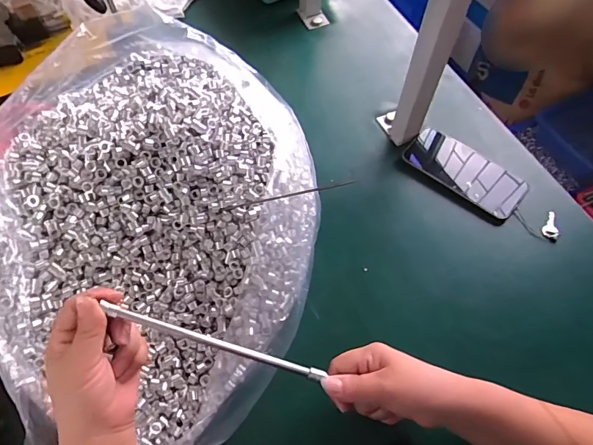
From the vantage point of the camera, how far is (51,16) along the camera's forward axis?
69.4 centimetres

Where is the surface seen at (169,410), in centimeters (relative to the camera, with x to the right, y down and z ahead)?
(-13.2, 19.5, 41.6)

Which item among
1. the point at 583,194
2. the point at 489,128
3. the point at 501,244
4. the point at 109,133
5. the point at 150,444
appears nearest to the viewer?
the point at 150,444

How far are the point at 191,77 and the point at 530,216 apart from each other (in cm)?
48.5

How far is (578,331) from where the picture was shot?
0.486 metres

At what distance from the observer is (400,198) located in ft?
1.768

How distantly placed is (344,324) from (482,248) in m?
0.204

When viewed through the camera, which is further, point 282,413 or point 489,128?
point 489,128

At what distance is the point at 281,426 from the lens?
0.423 metres

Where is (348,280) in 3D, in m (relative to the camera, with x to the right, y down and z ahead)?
(0.064, 0.071, 0.502)

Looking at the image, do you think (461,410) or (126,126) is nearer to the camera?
(461,410)

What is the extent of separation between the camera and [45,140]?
0.458 meters

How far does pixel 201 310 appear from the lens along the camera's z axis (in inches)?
17.86

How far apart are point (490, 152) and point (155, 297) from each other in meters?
0.502

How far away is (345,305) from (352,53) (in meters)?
0.425

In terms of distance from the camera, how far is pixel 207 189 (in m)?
0.461

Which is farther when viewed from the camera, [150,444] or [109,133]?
[109,133]

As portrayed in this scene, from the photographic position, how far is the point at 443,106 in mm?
656

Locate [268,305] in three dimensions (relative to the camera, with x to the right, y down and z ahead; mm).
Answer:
(-31, 90, 436)

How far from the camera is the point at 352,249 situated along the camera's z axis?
0.514 m

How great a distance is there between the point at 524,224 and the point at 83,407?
1.724 ft

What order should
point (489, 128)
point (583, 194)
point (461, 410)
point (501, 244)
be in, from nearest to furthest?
point (461, 410) → point (501, 244) → point (489, 128) → point (583, 194)

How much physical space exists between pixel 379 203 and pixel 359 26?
0.352m
